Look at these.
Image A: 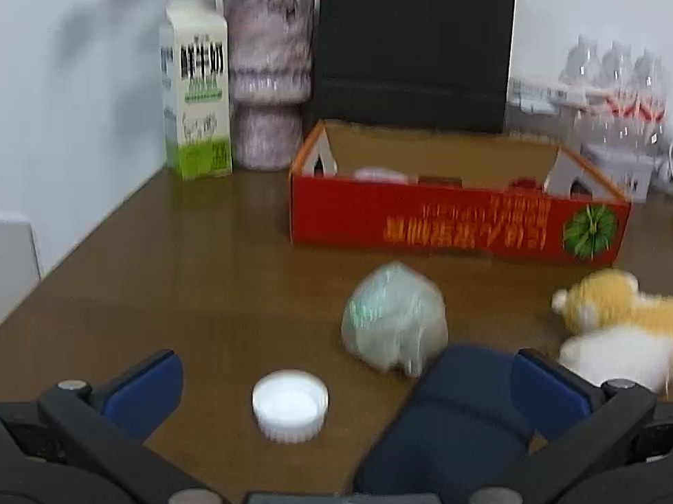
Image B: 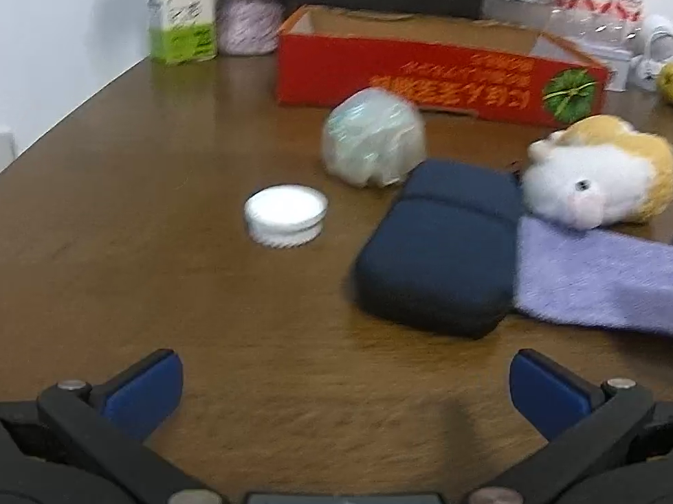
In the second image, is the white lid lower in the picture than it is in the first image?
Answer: no
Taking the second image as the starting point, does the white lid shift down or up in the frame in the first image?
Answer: down
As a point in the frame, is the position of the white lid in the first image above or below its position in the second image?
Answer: below
